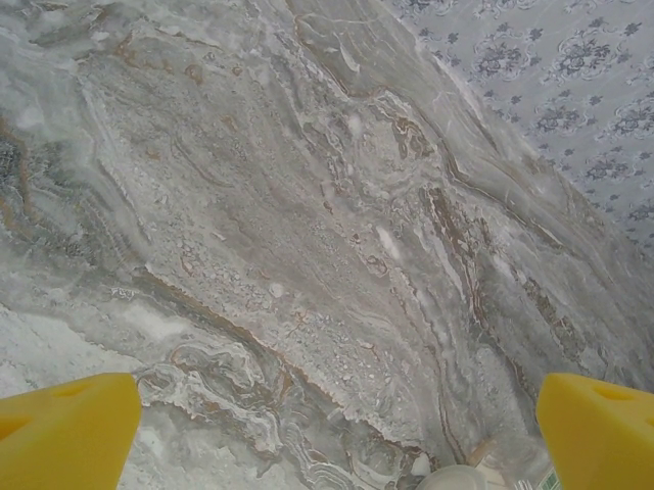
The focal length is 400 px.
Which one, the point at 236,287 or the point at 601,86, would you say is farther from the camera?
the point at 601,86

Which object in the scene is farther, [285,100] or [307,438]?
[285,100]

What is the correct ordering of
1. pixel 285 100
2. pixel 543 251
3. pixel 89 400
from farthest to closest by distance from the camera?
pixel 543 251, pixel 285 100, pixel 89 400

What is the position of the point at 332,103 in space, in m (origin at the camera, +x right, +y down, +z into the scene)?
(0.001, -0.125, 0.353)

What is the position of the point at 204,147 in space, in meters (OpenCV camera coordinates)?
(-0.089, -0.068, 0.279)

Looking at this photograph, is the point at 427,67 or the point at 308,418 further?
the point at 427,67

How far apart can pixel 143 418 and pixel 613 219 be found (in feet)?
2.281

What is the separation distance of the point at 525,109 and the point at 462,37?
0.130m

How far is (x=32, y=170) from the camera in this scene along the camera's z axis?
220 millimetres

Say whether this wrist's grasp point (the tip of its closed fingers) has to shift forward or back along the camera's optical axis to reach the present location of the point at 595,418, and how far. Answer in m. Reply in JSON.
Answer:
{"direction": "back", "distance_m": 0.019}

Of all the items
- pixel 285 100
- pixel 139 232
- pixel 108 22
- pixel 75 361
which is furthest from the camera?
pixel 285 100

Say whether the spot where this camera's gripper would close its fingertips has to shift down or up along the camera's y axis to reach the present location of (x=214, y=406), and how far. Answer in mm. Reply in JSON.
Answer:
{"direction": "down", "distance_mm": 62}

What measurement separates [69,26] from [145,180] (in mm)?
109

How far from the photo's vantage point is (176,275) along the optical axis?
0.247 meters

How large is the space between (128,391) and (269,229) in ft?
0.670

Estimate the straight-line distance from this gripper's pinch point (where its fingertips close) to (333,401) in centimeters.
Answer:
20.4

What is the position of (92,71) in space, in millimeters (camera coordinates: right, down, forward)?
(-152, -110, 251)

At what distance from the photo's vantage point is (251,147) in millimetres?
299

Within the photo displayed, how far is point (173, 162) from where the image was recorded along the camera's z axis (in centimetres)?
26.4

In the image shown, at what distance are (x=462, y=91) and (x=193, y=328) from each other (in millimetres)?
401

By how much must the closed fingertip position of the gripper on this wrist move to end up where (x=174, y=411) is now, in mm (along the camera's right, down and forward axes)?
(-92, 60, 135)

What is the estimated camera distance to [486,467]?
0.342 m

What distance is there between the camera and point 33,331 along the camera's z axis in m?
0.203

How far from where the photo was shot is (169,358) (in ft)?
0.766

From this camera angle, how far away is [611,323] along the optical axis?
0.517 metres

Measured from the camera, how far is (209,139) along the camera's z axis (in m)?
0.282

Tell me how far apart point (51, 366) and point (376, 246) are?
235mm
